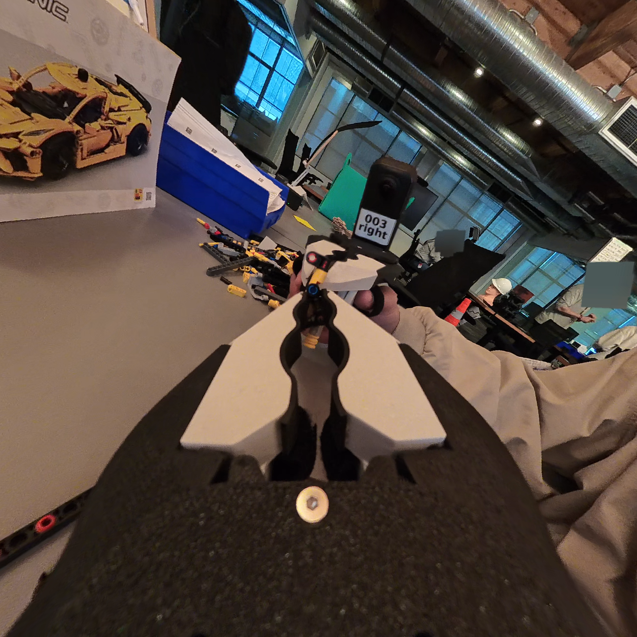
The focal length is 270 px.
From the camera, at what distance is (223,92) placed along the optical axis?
1.30 meters

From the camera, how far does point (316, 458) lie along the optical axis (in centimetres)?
22.0

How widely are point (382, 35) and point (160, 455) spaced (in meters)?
5.96

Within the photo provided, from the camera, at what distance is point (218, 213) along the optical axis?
0.49 meters

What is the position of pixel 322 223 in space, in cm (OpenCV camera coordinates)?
(1.8, -42.4, 118.8)

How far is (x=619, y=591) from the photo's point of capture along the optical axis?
259 mm

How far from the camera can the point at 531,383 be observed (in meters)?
0.37

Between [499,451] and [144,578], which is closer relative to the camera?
[144,578]

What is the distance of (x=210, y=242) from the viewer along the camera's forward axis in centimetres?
42.1

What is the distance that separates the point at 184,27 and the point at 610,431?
1.64 meters

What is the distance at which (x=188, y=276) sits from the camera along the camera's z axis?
32.2cm

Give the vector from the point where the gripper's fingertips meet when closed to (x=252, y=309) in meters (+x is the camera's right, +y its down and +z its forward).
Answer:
(-0.084, 0.002, 0.190)

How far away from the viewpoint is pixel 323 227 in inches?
44.64

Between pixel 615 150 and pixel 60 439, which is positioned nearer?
pixel 60 439

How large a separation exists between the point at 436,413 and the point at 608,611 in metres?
0.40

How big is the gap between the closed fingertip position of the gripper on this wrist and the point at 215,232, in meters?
0.37

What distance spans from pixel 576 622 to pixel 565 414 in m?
0.40

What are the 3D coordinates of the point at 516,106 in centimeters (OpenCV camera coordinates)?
(285.6, -307.1, 386.3)

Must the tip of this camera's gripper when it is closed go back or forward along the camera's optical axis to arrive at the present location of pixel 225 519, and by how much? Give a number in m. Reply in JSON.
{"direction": "back", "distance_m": 0.105}

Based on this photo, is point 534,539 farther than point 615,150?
No

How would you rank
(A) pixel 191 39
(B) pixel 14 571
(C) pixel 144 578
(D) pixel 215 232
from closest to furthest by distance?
(C) pixel 144 578 → (B) pixel 14 571 → (D) pixel 215 232 → (A) pixel 191 39

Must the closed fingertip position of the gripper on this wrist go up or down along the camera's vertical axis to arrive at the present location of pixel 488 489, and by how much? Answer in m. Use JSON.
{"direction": "down", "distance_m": 0.050}

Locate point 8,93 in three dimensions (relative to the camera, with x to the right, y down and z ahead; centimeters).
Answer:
(-23.0, -16.6, 19.8)

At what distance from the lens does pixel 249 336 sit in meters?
0.10

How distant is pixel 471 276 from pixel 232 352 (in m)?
1.33

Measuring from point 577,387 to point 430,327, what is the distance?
0.659 ft

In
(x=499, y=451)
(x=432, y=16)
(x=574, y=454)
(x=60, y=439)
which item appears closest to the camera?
(x=499, y=451)
